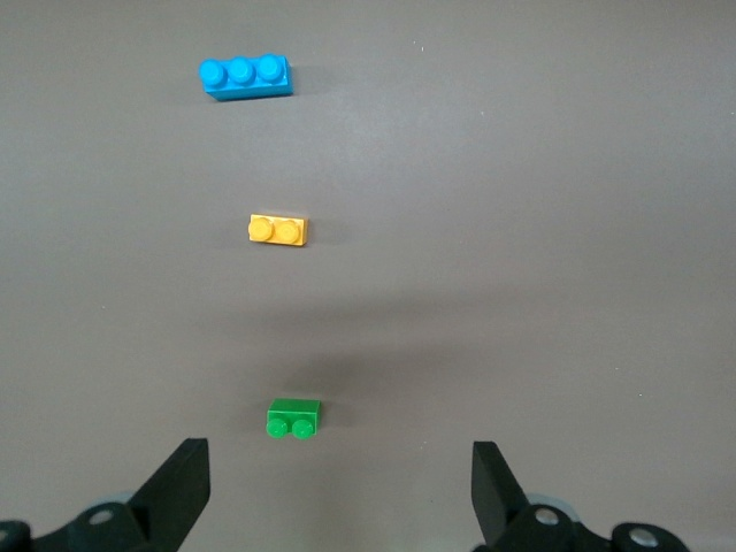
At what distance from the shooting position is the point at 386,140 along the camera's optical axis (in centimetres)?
54.0

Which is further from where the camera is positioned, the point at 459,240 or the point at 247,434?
the point at 247,434

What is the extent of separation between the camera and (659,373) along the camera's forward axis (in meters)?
0.60

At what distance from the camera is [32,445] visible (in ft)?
2.00

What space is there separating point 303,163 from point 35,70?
12.97 inches

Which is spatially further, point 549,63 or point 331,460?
point 331,460

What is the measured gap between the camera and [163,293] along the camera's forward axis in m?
0.57

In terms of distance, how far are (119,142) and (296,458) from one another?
0.47 metres

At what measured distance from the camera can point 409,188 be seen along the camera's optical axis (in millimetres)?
550

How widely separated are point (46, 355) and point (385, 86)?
56.1 cm

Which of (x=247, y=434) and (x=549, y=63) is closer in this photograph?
(x=549, y=63)

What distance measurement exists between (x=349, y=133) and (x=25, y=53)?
38.6 centimetres

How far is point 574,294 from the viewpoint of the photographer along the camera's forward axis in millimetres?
577

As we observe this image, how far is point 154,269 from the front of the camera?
56.7cm

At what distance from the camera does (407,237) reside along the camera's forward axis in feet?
1.84

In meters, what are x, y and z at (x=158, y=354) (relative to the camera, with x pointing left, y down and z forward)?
(0.283, 0.098, 0.588)

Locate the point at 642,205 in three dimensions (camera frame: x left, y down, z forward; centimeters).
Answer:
(-34.1, -9.5, 55.6)
